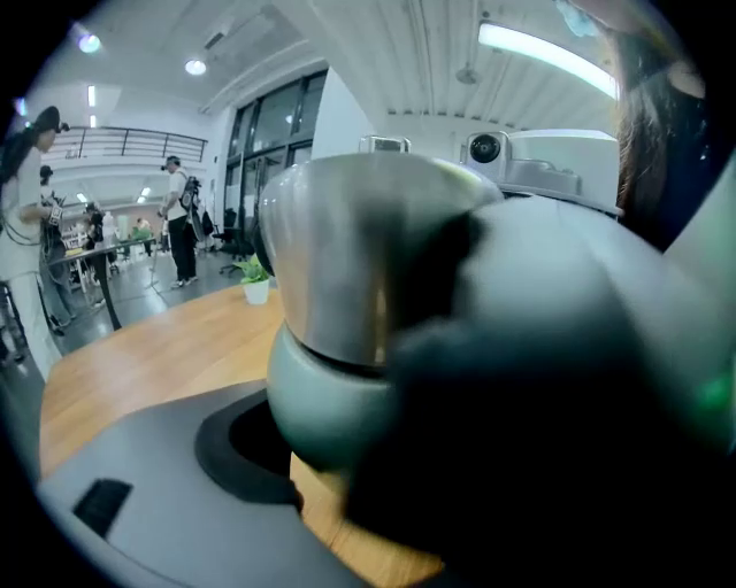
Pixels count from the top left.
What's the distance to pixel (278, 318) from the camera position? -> approx. 55.1 centimeters
